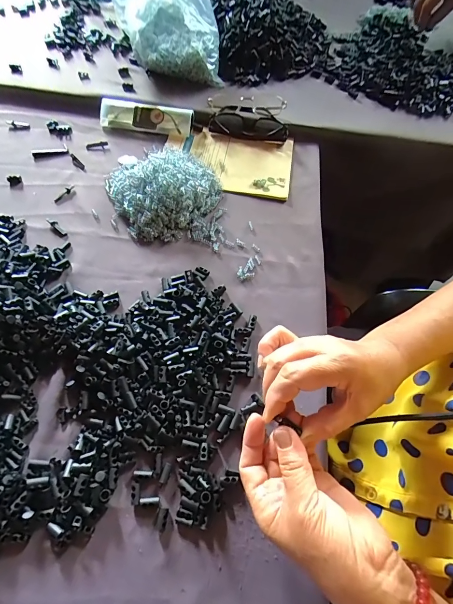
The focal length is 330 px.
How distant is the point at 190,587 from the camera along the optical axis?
0.290m

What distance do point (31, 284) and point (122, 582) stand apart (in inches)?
12.62

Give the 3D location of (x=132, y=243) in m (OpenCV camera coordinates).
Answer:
(-0.131, -0.081, 0.460)

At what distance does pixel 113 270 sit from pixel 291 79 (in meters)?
0.525

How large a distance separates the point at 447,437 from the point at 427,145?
0.483 meters

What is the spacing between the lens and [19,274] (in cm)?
40.2

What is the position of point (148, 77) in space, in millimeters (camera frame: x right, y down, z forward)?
(-147, -419, 620)

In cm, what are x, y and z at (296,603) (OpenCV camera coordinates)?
(6.1, 26.5, 29.2)

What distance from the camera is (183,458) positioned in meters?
0.334

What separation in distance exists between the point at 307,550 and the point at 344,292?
0.938 metres

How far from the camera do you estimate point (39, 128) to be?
568 millimetres

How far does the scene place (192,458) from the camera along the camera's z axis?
334mm

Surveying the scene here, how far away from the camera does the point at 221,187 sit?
0.513m

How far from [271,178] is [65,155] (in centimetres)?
33.3

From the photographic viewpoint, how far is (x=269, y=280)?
441 millimetres

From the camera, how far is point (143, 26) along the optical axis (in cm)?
58.2

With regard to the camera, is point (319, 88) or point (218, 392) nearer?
point (218, 392)

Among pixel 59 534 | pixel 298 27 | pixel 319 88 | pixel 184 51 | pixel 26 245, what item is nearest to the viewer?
pixel 59 534

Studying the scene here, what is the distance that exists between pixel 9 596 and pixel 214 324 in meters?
0.303

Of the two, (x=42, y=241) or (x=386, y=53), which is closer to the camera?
(x=42, y=241)

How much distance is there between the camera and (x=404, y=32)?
72.6cm

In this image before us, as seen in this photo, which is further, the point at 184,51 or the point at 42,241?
the point at 184,51

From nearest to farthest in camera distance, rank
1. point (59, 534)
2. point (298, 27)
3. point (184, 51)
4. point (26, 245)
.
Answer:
point (59, 534) → point (26, 245) → point (184, 51) → point (298, 27)
